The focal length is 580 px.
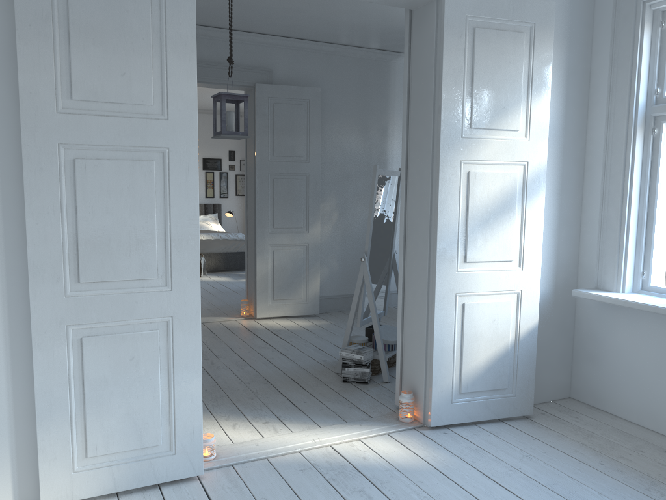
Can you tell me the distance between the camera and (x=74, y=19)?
7.23ft

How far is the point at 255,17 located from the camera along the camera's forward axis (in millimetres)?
5053

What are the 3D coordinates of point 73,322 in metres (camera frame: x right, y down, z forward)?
(-1.05, 0.25, 2.32)

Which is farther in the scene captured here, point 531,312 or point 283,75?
point 283,75

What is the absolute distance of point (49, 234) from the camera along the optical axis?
7.38ft

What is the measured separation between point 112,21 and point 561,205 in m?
2.67

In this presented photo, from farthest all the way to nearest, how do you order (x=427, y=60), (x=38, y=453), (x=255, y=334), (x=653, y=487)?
(x=255, y=334)
(x=427, y=60)
(x=653, y=487)
(x=38, y=453)

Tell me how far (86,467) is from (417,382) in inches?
69.6

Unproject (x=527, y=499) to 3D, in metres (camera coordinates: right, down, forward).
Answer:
(0.84, 1.03, 2.50)

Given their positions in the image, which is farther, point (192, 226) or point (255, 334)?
point (255, 334)

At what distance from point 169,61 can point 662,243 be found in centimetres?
276

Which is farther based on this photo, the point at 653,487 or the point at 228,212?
the point at 228,212

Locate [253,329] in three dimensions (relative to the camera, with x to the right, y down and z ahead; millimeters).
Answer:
(-761, 654, 5507)

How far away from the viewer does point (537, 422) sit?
334 cm

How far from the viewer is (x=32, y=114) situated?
2.18 meters

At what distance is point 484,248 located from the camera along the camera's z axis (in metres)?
3.17

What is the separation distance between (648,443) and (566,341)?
79 cm

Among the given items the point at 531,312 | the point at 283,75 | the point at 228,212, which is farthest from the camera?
the point at 228,212

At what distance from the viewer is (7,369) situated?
230 centimetres

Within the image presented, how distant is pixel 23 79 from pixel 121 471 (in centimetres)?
163

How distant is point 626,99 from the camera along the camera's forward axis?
3235 mm

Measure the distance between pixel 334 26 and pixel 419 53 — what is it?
2400mm

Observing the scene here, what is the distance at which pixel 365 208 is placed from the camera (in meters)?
6.39
